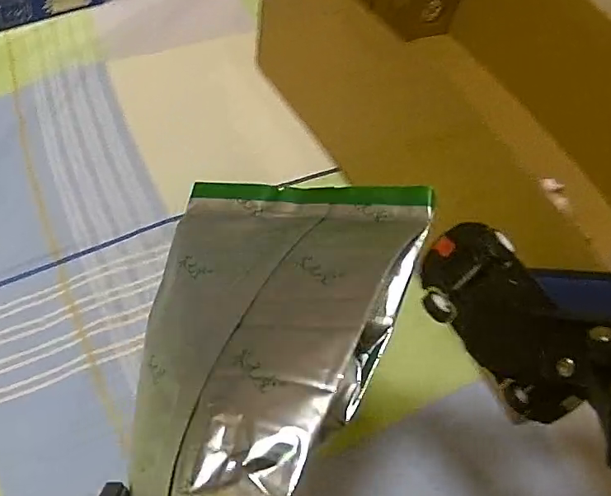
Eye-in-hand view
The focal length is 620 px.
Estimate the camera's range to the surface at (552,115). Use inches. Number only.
19.6
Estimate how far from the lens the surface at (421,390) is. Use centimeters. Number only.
34.5
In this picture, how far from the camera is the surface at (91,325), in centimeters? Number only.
33.3
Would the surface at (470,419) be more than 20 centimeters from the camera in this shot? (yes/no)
yes
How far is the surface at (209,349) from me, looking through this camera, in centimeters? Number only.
13.4
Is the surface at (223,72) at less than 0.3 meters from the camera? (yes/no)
no
